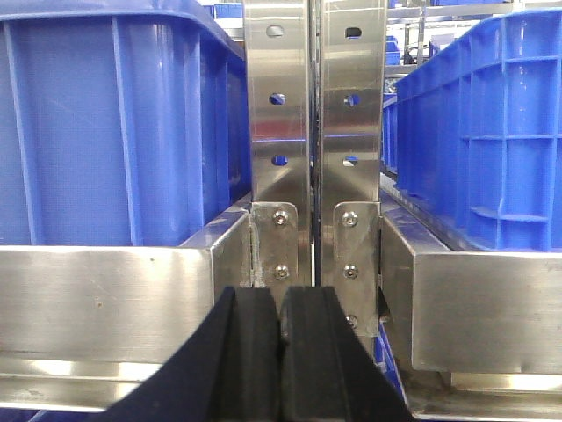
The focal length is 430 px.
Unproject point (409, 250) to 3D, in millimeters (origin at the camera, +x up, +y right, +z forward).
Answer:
(-38, 87, 275)

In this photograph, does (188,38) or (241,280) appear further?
(241,280)

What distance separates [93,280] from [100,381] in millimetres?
81

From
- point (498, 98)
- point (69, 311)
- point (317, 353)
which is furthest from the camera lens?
point (498, 98)

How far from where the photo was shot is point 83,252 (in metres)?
0.274

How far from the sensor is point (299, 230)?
389mm

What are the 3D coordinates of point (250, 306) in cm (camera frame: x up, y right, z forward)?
(-2.7, -0.5, 10.1)

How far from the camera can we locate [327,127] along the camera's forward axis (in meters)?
0.369

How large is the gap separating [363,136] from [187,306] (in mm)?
203

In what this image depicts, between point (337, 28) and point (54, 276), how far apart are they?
0.893ft

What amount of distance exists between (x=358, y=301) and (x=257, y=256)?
0.104 m

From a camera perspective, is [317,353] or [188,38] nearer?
[317,353]

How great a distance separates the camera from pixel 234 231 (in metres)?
0.336

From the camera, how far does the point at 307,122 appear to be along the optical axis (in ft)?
1.186

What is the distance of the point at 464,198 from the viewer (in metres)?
0.386

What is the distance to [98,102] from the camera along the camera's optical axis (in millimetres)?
290

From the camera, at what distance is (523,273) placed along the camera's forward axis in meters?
0.255

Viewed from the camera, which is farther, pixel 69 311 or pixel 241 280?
pixel 241 280

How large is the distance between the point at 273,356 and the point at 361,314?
1.129ft

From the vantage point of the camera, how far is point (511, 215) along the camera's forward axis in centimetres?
32.4

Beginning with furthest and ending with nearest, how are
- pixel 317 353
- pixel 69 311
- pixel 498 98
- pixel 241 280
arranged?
pixel 241 280
pixel 498 98
pixel 69 311
pixel 317 353

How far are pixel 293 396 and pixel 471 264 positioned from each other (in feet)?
0.721

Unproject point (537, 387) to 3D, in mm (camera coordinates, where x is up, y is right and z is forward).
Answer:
(-125, 169, 276)
